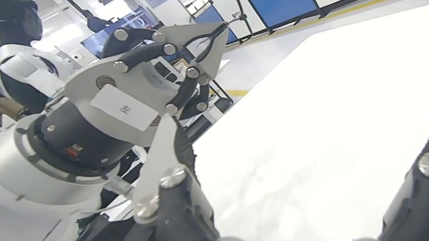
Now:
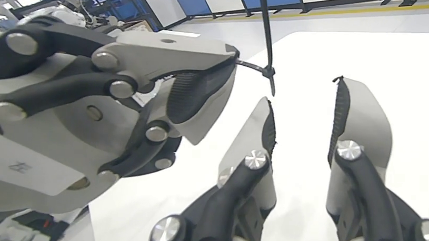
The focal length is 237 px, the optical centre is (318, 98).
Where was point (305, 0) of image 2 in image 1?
[320, 5]
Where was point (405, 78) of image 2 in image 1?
[428, 48]
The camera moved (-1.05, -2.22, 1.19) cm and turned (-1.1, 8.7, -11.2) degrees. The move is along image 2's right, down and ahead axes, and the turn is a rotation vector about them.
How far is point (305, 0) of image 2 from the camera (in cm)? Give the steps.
Same point in image 1: (320, 5)
Lens distortion: small
With the camera's turn undone = (320, 5) rotated by (1.1, -8.7, 11.2) degrees = (303, -2)
Parallax in x = 303 - 305 = -2 px, too small to triangulate
Depth by eye ~ 274.7 cm
